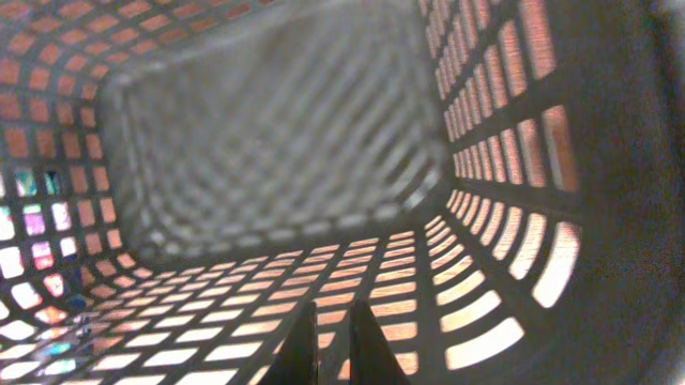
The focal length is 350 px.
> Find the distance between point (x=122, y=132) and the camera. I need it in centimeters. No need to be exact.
39 cm
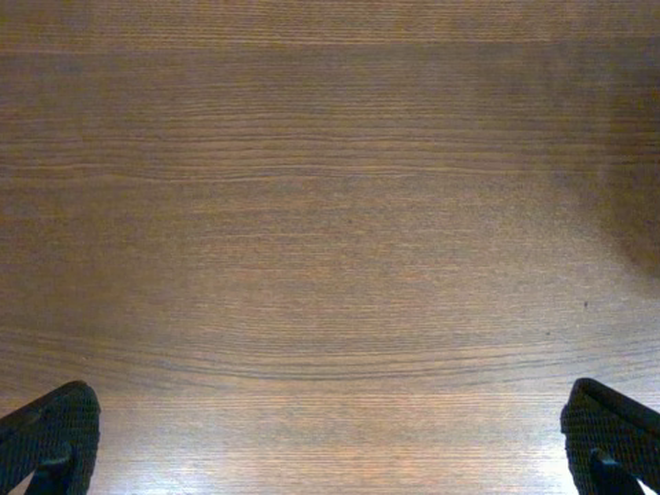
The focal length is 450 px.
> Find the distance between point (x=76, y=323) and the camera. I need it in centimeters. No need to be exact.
37 cm
